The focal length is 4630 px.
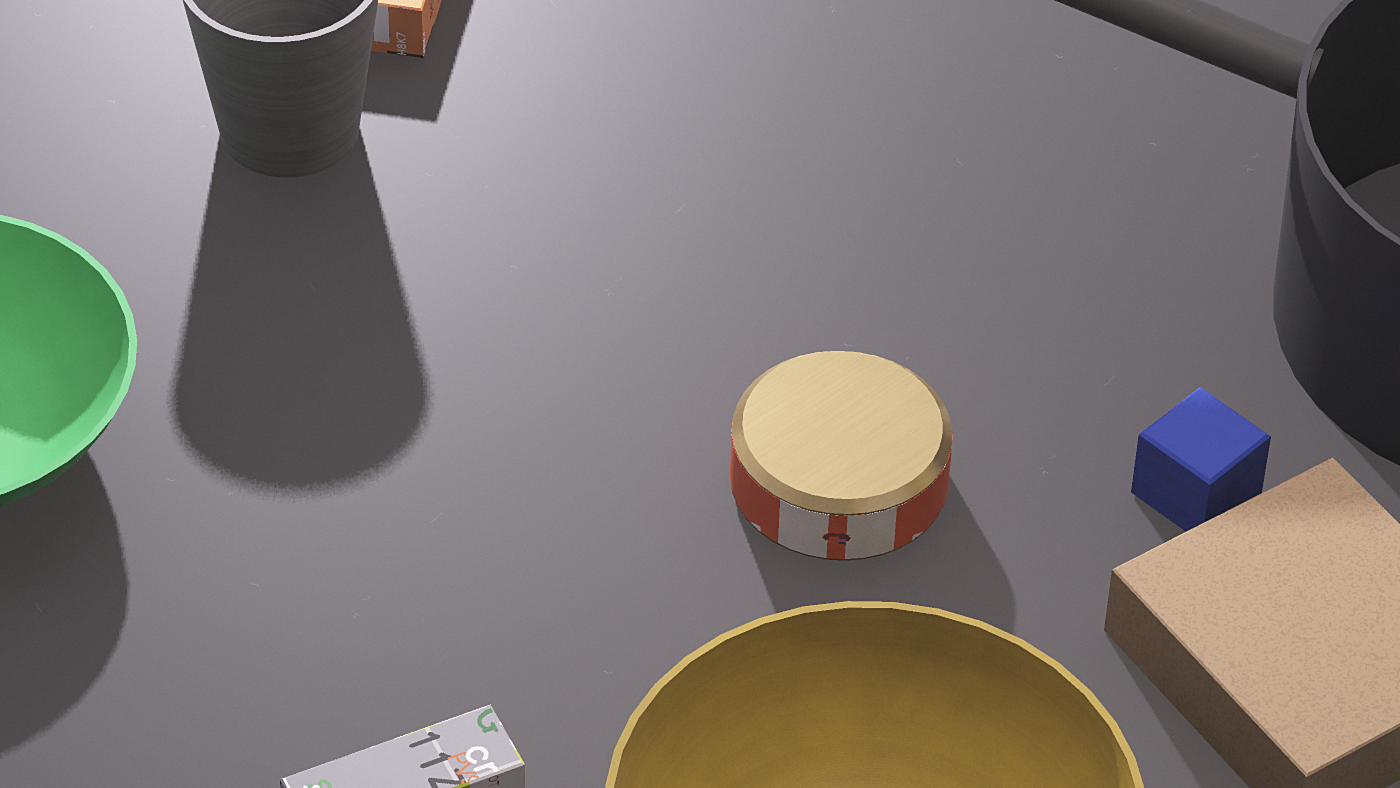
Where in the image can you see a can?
(840, 455)

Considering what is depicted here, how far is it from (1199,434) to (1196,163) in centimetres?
19.0

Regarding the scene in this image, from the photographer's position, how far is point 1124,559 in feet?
5.840

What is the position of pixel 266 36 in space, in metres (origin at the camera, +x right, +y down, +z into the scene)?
(-0.181, -0.149, 1.931)

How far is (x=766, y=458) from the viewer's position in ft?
5.789

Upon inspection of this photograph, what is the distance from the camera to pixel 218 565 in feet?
5.803

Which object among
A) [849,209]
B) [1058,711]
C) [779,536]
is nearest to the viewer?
[1058,711]

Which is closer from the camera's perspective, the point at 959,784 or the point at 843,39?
the point at 959,784

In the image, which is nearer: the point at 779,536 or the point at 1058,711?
the point at 1058,711

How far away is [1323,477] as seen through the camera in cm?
176.1

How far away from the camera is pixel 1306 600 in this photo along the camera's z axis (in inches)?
67.68

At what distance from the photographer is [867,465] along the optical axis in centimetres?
176.3

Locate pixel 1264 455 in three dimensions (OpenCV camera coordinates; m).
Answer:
(0.217, 0.024, 1.784)

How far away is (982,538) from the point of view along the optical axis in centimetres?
178.6

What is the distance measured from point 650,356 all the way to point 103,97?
27.2 cm

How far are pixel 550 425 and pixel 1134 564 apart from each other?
245 millimetres

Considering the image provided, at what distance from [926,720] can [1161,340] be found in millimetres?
244

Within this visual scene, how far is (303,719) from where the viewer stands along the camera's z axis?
5.637 ft
